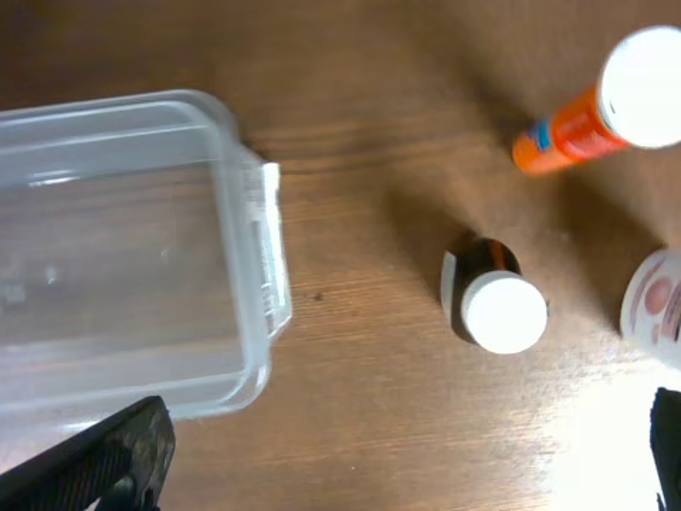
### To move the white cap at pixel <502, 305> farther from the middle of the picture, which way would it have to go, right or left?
Right.

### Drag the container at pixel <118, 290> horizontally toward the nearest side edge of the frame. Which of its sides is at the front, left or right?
Left.

